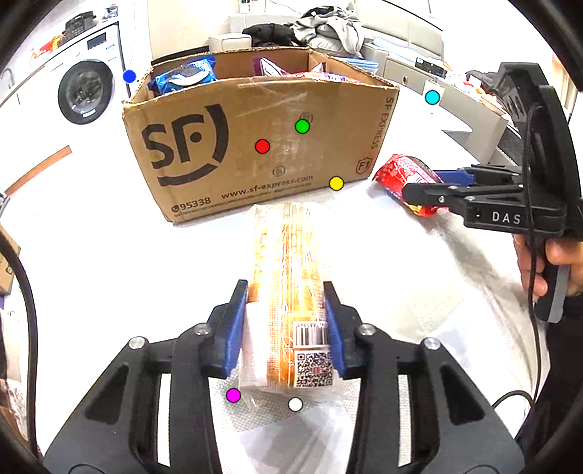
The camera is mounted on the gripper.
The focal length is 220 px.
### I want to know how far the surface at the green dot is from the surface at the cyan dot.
About 1133 mm.

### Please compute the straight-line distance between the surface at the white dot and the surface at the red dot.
About 201 mm.

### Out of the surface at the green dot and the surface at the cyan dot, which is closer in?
The surface at the green dot.

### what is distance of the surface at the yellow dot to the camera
About 248 mm.

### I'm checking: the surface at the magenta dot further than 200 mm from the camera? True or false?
False.

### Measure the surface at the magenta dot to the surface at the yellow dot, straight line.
About 230 mm.

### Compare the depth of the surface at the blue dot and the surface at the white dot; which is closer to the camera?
The surface at the white dot.

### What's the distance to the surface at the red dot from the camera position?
About 180 mm.

